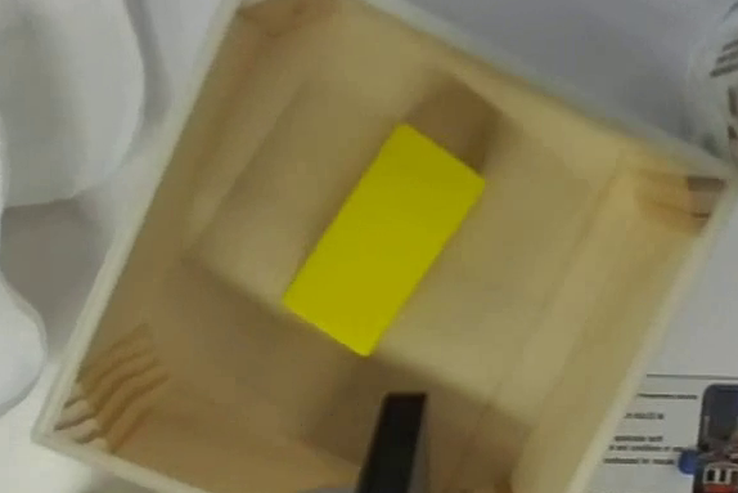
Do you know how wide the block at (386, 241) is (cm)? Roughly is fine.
3
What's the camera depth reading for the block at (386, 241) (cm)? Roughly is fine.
26
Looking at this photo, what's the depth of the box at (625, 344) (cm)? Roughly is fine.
25
